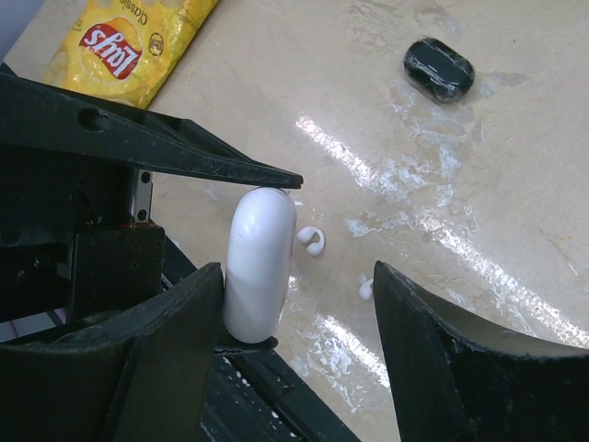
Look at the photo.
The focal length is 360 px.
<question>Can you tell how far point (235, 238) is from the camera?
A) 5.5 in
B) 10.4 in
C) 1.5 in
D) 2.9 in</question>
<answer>A</answer>
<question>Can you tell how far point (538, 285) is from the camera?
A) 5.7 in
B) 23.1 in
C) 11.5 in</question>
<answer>C</answer>
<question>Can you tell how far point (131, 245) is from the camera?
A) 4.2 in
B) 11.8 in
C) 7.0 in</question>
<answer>C</answer>
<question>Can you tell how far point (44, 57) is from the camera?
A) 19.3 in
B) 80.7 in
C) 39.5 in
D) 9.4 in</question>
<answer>A</answer>
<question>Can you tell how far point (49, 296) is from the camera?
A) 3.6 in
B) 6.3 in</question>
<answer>B</answer>
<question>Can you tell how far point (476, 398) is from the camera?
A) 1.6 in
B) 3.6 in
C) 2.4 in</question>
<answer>C</answer>
